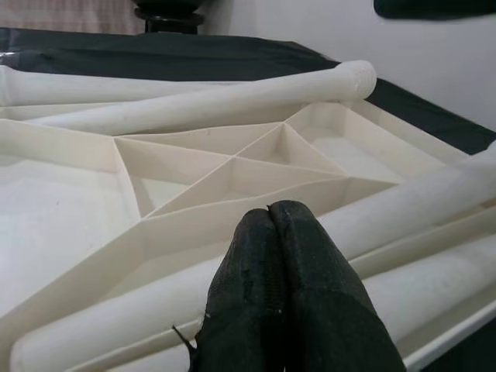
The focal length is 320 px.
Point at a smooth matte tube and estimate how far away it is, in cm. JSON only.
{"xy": [350, 81], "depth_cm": 37.4}
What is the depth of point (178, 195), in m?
0.21
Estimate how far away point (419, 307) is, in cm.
16.2
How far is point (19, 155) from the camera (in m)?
0.25
